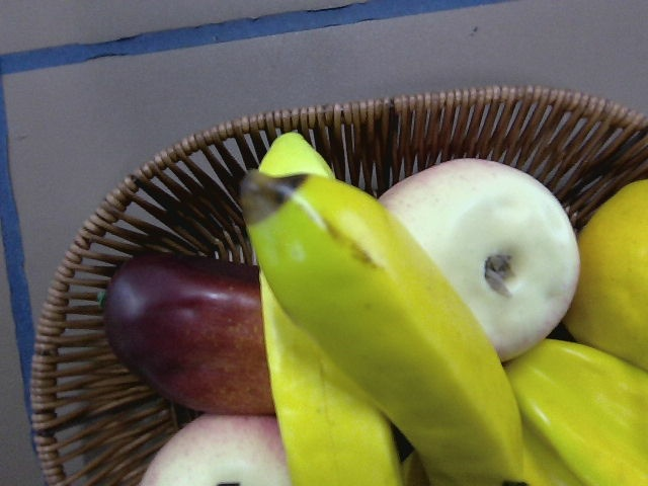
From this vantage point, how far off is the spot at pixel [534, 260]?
~15.6 cm
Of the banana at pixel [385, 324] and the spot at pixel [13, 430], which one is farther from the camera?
the spot at pixel [13, 430]
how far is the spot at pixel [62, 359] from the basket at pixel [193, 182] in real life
~9.1 cm
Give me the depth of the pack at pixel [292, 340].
I don't see any pack in this image.
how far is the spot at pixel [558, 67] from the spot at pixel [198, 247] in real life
~19.7 cm
